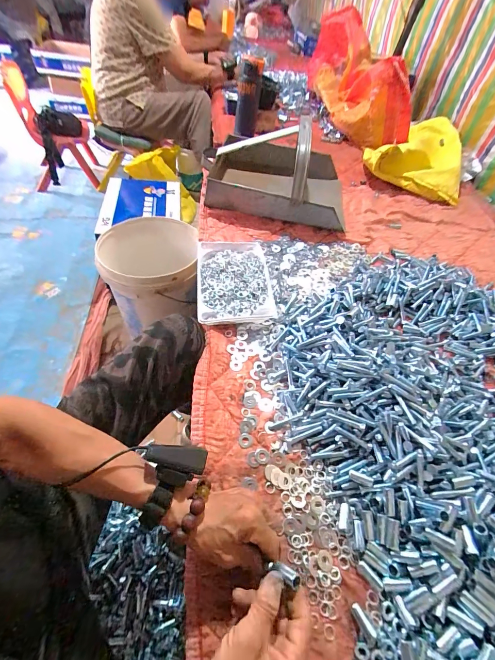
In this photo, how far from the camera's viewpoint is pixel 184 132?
1277 mm

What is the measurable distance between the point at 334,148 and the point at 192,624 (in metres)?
1.274

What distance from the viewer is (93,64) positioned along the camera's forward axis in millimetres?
988

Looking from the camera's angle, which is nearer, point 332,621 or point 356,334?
point 332,621

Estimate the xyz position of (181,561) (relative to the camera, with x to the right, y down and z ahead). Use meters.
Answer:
(-0.150, 0.527, 0.686)

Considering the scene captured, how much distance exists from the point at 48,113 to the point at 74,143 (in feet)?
0.409

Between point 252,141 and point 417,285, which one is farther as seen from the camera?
point 252,141

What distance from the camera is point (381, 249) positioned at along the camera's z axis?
0.772 meters

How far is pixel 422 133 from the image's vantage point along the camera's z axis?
1.092 m

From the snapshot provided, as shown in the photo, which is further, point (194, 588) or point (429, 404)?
point (429, 404)

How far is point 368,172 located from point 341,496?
95.0 centimetres

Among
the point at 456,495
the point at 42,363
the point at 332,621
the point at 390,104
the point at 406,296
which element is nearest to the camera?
the point at 332,621

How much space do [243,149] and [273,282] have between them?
418 millimetres

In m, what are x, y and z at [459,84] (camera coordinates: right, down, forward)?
(0.759, -0.879, 1.082)

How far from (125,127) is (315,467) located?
4.524ft

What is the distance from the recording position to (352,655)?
13.29 inches

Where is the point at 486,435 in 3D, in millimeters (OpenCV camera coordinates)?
(371, 164, 468)

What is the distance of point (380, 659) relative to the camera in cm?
33.3

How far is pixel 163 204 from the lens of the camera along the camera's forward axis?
116.4cm

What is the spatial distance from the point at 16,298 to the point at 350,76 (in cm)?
152.8

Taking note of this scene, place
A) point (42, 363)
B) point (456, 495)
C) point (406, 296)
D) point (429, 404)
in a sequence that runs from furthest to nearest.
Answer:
point (42, 363) → point (406, 296) → point (429, 404) → point (456, 495)

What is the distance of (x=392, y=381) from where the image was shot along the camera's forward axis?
469 mm

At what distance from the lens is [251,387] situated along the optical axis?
0.521m
